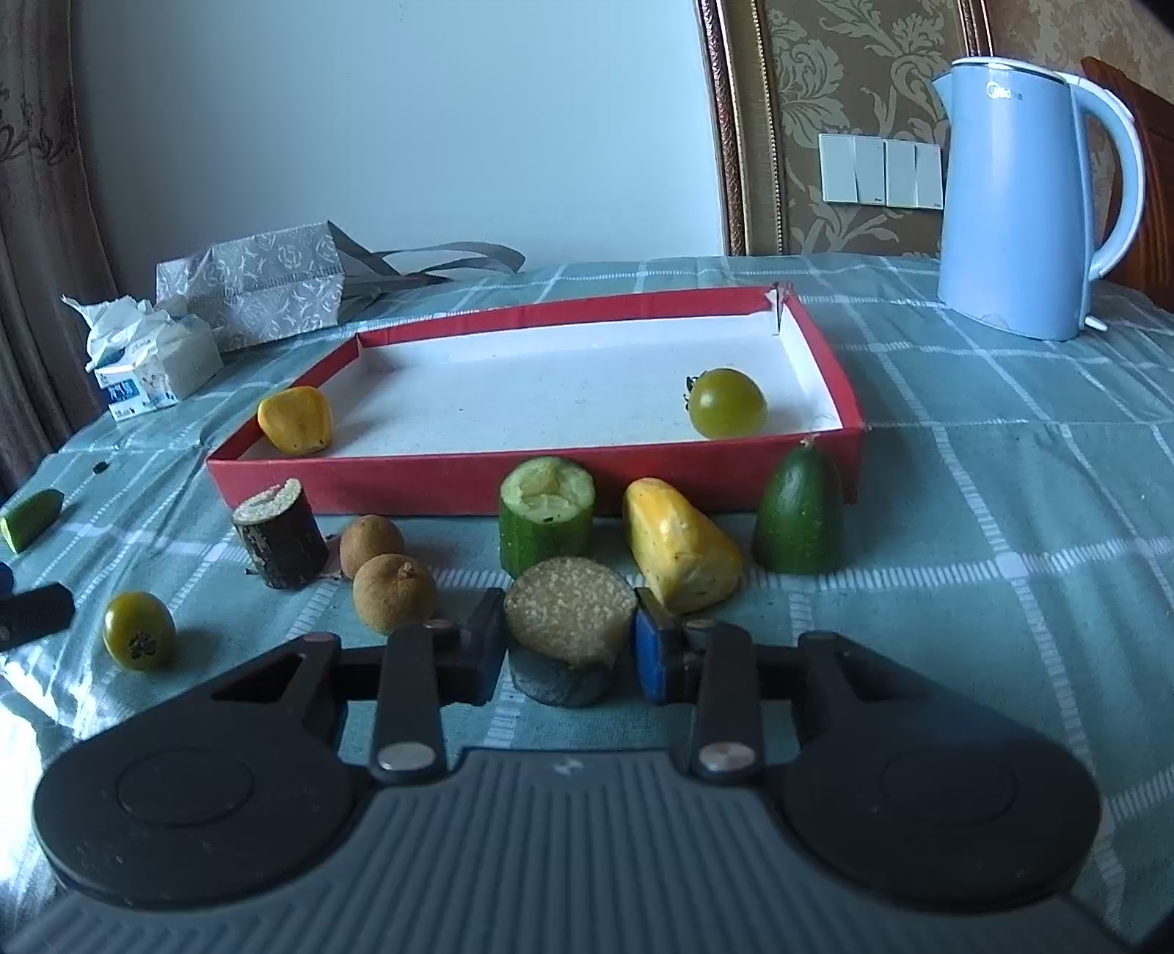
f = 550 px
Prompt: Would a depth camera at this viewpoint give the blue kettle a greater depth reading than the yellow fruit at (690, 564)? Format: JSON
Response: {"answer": "yes"}

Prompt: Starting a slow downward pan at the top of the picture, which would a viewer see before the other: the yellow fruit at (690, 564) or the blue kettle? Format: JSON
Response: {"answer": "the blue kettle"}

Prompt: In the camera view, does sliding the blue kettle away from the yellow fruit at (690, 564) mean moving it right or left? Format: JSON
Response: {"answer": "right"}

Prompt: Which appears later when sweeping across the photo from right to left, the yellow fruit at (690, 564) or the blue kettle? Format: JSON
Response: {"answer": "the yellow fruit"}

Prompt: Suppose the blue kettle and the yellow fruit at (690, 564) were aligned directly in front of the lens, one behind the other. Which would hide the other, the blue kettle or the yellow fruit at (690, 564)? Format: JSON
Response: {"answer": "the yellow fruit"}

